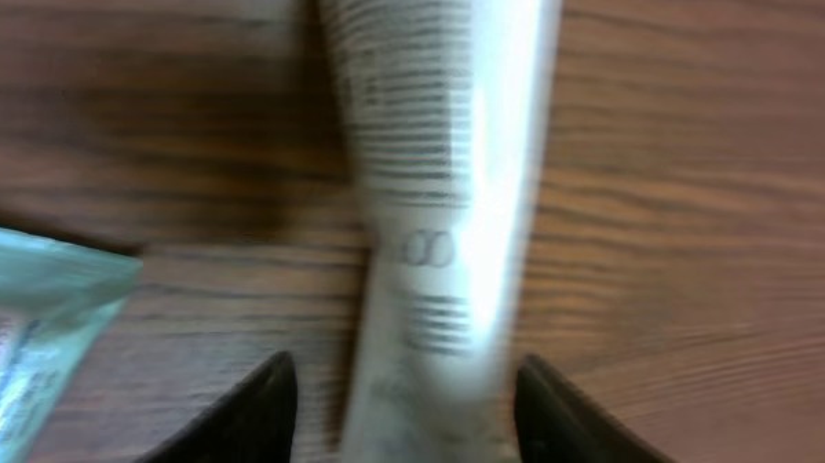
**To aim at the packet @ (47, 285), must I shift up or down in what my camera sees? Reply in plain English.**
Go up.

**Estimate depth: the packet @ (47, 285). Reply in plain English.**
The camera is 100 millimeters from the packet @ (47, 285).

**Right or left: which way to slide the gripper toward the packet @ (47, 285)? Reply in plain English.**
The packet @ (47, 285)? left.

